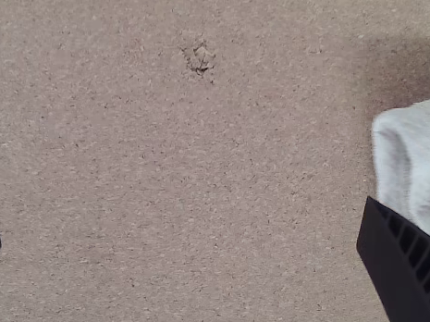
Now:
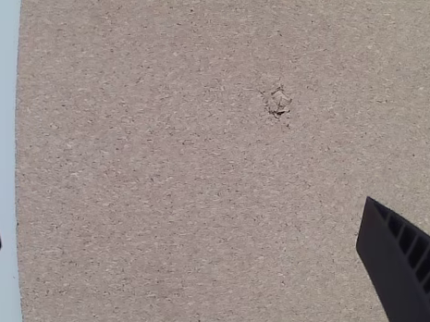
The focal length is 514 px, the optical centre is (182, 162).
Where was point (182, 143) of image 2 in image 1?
[104, 107]
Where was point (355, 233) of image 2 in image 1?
[292, 192]
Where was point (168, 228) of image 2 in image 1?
[95, 192]
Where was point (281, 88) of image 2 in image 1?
[204, 44]
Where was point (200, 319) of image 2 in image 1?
[134, 284]
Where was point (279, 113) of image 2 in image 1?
[203, 70]
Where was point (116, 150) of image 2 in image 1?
[42, 118]
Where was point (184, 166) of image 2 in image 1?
[107, 129]
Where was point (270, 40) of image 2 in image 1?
out of view
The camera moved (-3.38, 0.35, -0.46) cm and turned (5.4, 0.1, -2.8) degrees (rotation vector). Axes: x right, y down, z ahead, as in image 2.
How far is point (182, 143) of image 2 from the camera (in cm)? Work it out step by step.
In image 1: (104, 107)
Lens distortion: small
Corrected for the turn = (104, 107) rotated by (-5.4, -0.1, 2.8) degrees = (105, 152)
Disparity in x = 105 - 182 = -77 px
Pixels from centre = 105 - 182 = -77 px
Depth = (focal length * move right - pixels from centre * move ahead) / disparity = (514 * (-3.38) - (-77) * (-0.46)) / (-77) = (-1737.32 - 35.42) / (-77) = -1772.74 / (-77) = 23.0 cm
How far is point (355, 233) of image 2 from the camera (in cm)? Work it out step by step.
In image 1: (292, 192)
Lens distortion: too large to triangulate
Depth: about 22.6 cm
